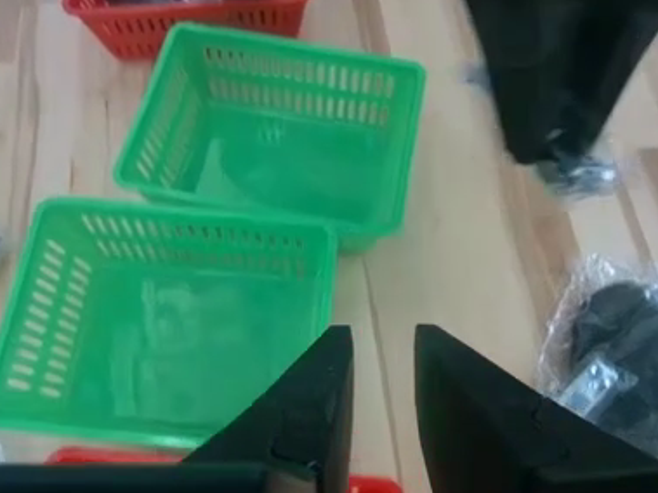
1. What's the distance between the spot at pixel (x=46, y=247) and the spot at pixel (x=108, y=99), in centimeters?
Close to 13.5 centimeters.
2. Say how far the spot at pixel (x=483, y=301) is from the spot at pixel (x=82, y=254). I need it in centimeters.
My estimate is 23.1 centimeters.
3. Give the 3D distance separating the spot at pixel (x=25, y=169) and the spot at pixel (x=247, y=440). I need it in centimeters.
Looks like 35.8 centimeters.
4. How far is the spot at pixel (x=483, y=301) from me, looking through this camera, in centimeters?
About 32.9 centimeters from the camera.
